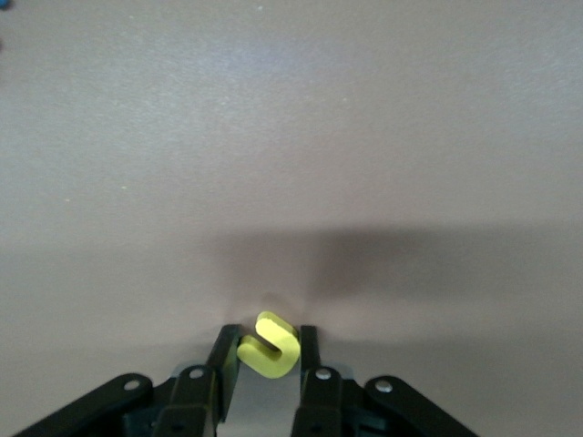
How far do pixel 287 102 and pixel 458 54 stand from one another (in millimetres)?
72

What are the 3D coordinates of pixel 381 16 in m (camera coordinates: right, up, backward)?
(0.035, 0.082, -0.140)

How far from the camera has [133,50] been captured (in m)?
0.14

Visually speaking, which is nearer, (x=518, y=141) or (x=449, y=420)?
(x=449, y=420)

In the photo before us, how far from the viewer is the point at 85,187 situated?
0.15 meters

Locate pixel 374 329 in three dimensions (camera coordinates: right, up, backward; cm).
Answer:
(3.6, -4.9, -15.6)

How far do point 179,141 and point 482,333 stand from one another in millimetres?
156

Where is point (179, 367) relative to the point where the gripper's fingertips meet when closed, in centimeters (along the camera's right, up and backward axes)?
(-4.1, -0.7, 0.5)

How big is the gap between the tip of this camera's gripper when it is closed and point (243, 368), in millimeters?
15

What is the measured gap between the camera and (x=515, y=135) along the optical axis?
0.14m

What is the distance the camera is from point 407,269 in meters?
0.15

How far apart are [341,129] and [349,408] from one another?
4.05 inches

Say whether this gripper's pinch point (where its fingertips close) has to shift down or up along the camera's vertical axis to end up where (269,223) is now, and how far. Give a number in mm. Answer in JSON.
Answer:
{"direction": "up", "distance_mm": 58}

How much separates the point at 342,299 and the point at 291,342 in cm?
2.9

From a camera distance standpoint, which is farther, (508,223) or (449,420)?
(508,223)

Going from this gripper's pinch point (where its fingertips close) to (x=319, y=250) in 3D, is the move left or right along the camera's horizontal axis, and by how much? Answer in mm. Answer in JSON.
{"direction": "right", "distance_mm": 22}

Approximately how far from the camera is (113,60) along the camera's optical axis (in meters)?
0.14

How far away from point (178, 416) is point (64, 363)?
0.349 feet

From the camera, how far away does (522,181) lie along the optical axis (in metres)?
0.15

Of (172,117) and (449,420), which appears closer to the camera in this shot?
(449,420)

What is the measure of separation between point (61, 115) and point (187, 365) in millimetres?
123

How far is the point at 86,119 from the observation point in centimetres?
14.9

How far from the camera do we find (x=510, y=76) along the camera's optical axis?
142 millimetres

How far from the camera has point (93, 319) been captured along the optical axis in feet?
0.52

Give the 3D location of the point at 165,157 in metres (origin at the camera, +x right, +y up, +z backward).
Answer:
(-0.055, 0.027, -0.150)
